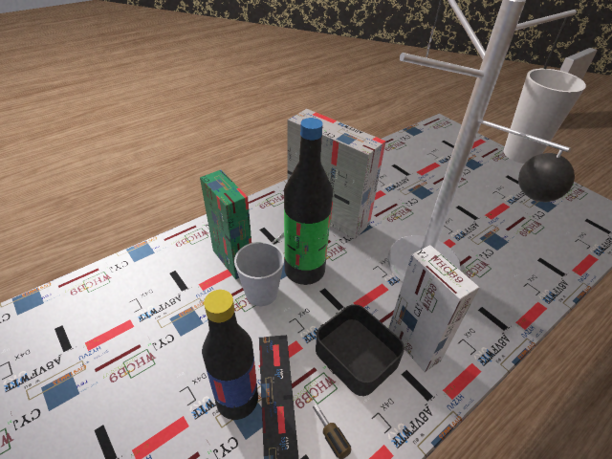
camera-to-screwdriver located at (334, 436) distance (cm): 53.0
camera-to-cup located at (259, 266) distance (cm): 71.3
camera-to-bottle located at (307, 209) distance (cm): 61.1
camera-to-box located at (343, 169) distance (cm): 73.7
camera-to-spot at pixel (354, 120) distance (cm): 247.3
camera-to-spot at pixel (374, 252) distance (cm): 79.7
